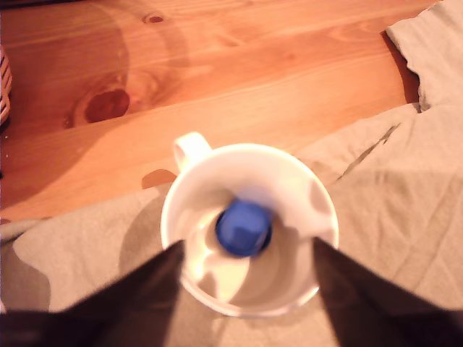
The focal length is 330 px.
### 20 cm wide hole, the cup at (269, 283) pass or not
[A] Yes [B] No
[A] Yes

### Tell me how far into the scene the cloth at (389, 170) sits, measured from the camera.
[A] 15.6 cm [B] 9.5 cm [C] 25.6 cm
[C] 25.6 cm

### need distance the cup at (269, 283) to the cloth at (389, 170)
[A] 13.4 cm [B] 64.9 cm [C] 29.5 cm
[A] 13.4 cm

